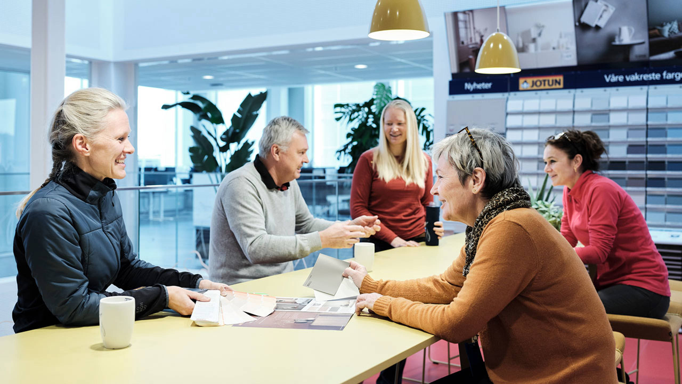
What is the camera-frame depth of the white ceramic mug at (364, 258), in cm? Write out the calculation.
Edges: (367, 242), (367, 271)
Physical span across the view ≈ 12.5 cm
Span in pixels = 271 - 242 = 29 px
Focal length ≈ 560 px
Depth = focal length * physical span / span in pixels = 560 * 12.5 / 29 = 241.4 cm
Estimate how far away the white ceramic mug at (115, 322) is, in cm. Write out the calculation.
Edges: (117, 296), (117, 349)
Physical span across the view ≈ 13.0 cm
Span in pixels = 349 - 296 = 53 px
Depth = focal length * physical span / span in pixels = 560 * 13.0 / 53 = 137.4 cm
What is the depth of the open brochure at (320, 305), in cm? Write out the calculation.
Edges: (276, 305), (354, 306)
Physical span across the view ≈ 26.0 cm
Span in pixels = sqrt((354 - 276)^2 + (306 - 305)^2) = 78 px
Depth = focal length * physical span / span in pixels = 560 * 26.0 / 78 = 186.7 cm
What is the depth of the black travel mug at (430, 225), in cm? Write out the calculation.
Edges: (432, 202), (432, 245)
Physical span across the view ≈ 24.1 cm
Span in pixels = 245 - 202 = 43 px
Depth = focal length * physical span / span in pixels = 560 * 24.1 / 43 = 313.9 cm
